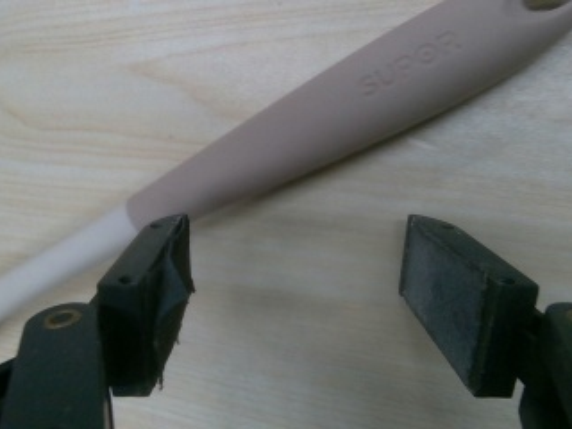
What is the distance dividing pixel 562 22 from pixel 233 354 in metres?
0.128

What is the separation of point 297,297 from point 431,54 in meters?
0.076

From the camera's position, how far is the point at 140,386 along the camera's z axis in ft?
0.233

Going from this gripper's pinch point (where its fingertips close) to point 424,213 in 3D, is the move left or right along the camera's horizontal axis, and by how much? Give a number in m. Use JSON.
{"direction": "right", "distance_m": 0.037}

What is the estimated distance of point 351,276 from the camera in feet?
0.383

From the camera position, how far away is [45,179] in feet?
0.494

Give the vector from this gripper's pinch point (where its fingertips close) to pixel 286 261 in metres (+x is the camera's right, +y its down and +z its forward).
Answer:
(-0.001, 0.008, 0.010)

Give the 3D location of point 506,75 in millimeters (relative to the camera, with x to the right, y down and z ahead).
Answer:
(55, -35, 100)

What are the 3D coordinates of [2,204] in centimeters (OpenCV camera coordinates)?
(-12.2, -0.4, 15.9)

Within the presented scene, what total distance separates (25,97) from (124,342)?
134mm

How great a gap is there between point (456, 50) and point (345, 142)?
0.033 meters

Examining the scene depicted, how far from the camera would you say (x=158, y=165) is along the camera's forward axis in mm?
134

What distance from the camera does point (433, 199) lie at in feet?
0.357

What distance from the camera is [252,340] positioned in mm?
128

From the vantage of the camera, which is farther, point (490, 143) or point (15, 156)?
point (15, 156)

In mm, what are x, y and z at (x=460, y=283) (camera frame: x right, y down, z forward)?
(31, 12, 72)

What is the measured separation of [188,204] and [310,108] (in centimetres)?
4.0

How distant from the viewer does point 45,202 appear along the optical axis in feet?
0.497

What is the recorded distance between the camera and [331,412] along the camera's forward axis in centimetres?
12.1

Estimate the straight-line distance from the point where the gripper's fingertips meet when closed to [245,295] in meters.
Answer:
0.029

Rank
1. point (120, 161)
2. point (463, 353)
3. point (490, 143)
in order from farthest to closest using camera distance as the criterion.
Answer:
1. point (120, 161)
2. point (490, 143)
3. point (463, 353)

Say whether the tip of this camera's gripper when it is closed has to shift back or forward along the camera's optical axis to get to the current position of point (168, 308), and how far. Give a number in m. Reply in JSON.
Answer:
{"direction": "back", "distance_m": 0.034}

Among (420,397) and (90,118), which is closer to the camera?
(420,397)

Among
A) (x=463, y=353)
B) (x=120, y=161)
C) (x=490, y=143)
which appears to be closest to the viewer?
(x=463, y=353)

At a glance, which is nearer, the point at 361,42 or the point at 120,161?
the point at 361,42

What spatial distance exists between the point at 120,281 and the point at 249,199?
6.2 centimetres

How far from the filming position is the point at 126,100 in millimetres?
136
